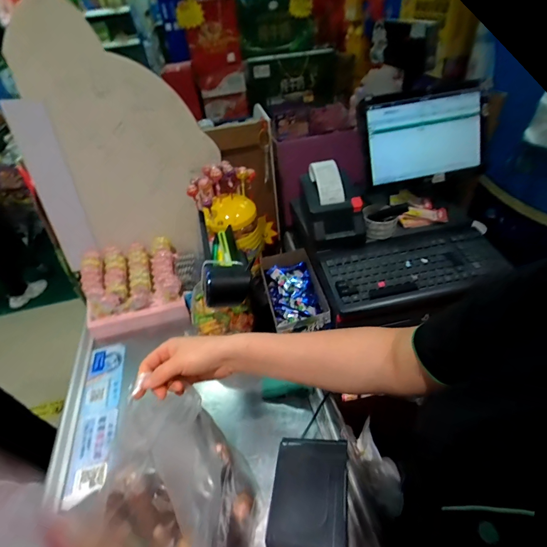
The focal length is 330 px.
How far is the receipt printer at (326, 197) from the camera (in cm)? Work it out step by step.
Edge pixels: (321, 160), (346, 243)
Real size ≈ 20.6 cm
Apparent size = √((346 − 321)² + (243 − 160)²) = 87 px
Depth = focal length × real size / apparent size = 330 × 20.6 / 87 = 78.1 cm
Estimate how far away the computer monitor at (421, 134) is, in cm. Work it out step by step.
Edge pixels: (363, 145), (482, 125)
Real size ≈ 27.0 cm
Apparent size = √((482 − 363)² + (145 − 125)²) = 121 px
Depth = focal length × real size / apparent size = 330 × 27.0 / 121 = 73.6 cm
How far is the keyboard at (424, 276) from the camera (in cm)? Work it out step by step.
Edge pixels: (326, 291), (503, 256)
Real size ≈ 40.0 cm
Apparent size = √((503 − 326)² + (291 − 256)²) = 180 px
Depth = focal length × real size / apparent size = 330 × 40.0 / 180 = 73.3 cm
